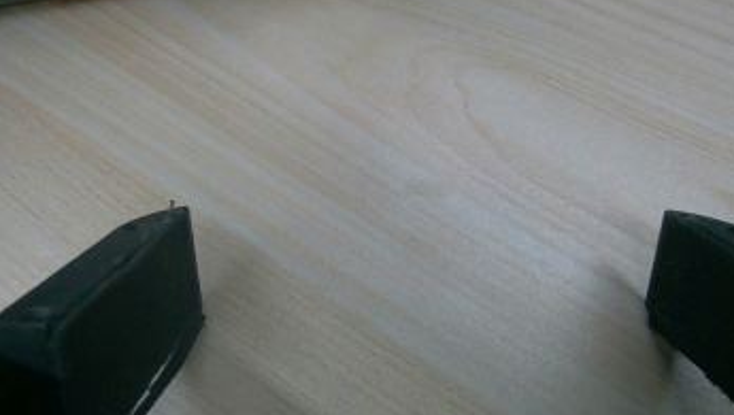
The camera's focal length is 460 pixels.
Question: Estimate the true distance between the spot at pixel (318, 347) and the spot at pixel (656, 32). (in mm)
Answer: Just about 126 millimetres.

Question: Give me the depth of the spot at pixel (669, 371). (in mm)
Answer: Around 90 millimetres.

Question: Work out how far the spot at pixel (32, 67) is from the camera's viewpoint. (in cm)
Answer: About 12.9 centimetres from the camera.

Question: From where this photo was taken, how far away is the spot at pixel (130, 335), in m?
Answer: Approximately 0.064 metres.

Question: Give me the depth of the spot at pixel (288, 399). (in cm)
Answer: It's about 9.0 centimetres away.

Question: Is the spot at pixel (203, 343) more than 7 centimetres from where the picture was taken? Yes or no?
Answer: Yes

